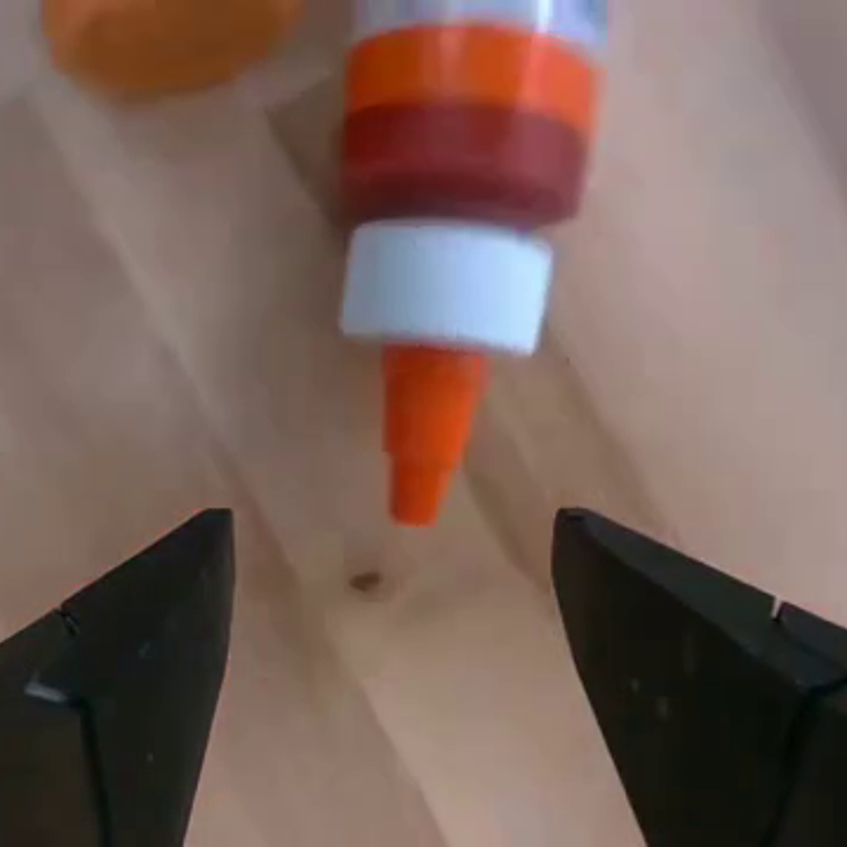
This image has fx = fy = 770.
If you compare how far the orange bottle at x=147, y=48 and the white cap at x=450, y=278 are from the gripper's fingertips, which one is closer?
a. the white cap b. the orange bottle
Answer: a.
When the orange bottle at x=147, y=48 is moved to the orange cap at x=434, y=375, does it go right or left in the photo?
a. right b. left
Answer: a.
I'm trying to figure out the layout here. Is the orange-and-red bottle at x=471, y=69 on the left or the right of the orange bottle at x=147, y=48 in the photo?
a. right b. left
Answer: a.
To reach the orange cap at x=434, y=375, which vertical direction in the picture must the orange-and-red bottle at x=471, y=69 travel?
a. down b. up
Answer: a.
